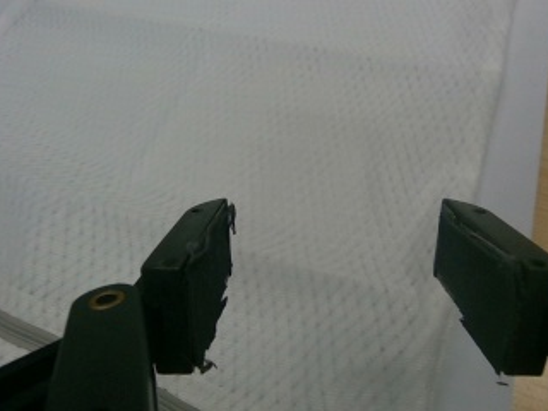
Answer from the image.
Query: From this vantage point, how far off is the surface at (312, 81) (inches)? Answer in a sentence.
Result: Its depth is about 9.7 inches.
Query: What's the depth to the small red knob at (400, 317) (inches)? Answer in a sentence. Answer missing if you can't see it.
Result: missing
Query: Report the depth value at the cover at (283, 137). Use inches. Tell me briefly. Answer missing if you can't see it.
Result: Around 8.9 inches.
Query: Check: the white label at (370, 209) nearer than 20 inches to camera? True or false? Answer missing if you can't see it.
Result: missing
